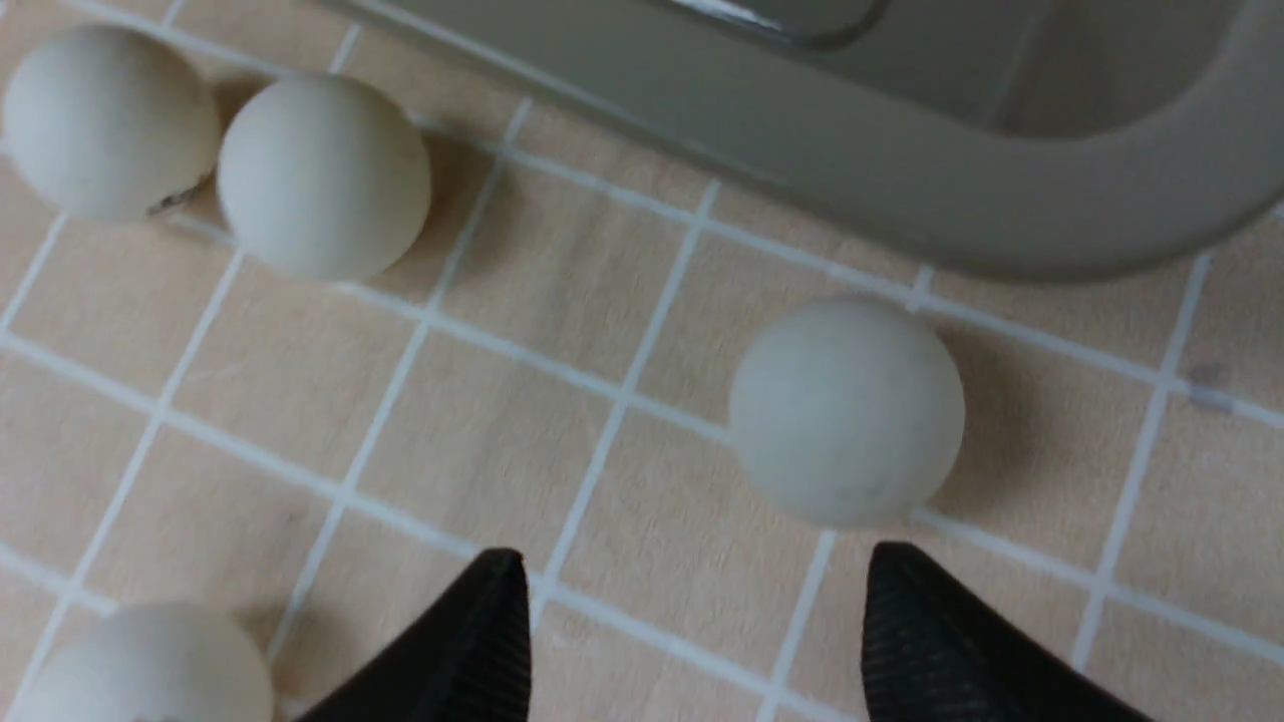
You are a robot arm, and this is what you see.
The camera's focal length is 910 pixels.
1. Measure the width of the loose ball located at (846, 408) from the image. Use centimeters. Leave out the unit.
3.9
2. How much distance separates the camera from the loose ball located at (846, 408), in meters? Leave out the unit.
0.143
